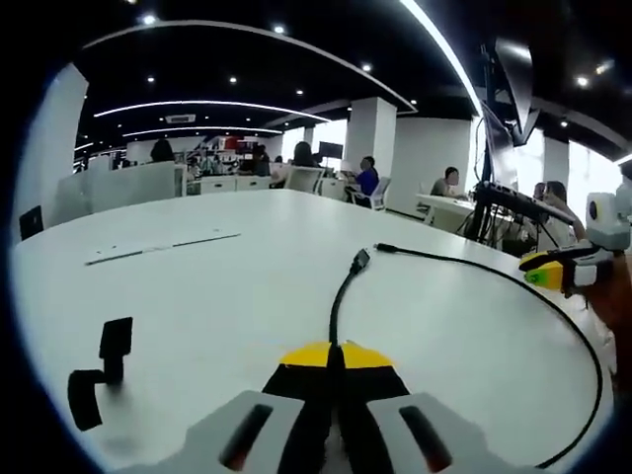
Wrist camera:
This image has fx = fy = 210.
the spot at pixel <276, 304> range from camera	7 inches.
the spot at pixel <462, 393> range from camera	3 inches.
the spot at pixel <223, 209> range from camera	19 inches.
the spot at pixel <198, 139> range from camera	213 inches.
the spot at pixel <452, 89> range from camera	97 inches.
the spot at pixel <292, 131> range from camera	229 inches.
